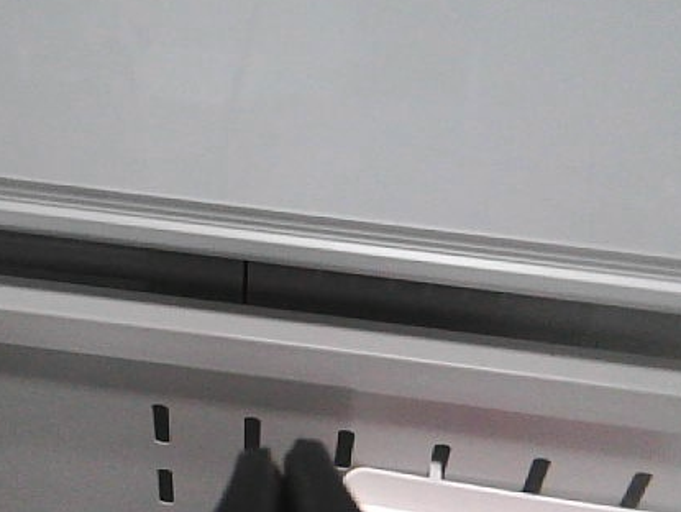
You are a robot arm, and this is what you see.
Tell me if point [97, 112] is nearer to the camera than 48 cm. Answer yes or no.
Answer:
yes
Range to point [427, 69]?
Answer:
around 23.6 cm
Could you estimate how far point [240, 130] is from the camera?
Answer:
around 25.1 cm
Depth reading at point [289, 22]?
Answer:
around 23.1 cm
Tell me which of point [626, 194] and point [196, 394] is more distant from the lens.
Answer:
point [196, 394]
At what distance from the camera does point [174, 87] appear?
Answer:
around 24.5 cm
Checking: how far is point [97, 112] from point [240, 130]?
Answer:
around 4.6 cm
What distance is there between point [174, 87] and point [427, 69]?
Answer:
around 7.6 cm
